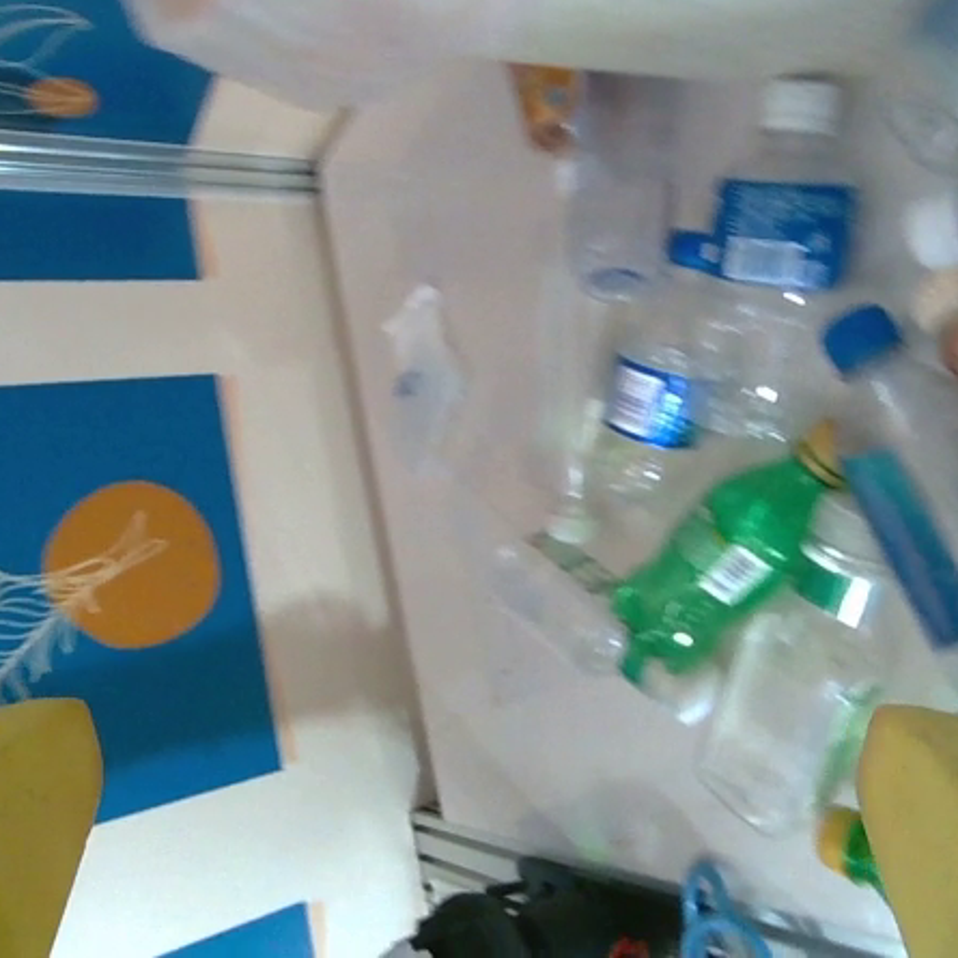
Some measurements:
Query: If this photo were rotated 90 degrees counterclockwise, would the green bottle at [726, 558] end up nearer the top or bottom?
Result: top
Query: Which side of the green bottle at [726, 558] is its near side to the gripper, left or right, as the camera sees it?
Result: left
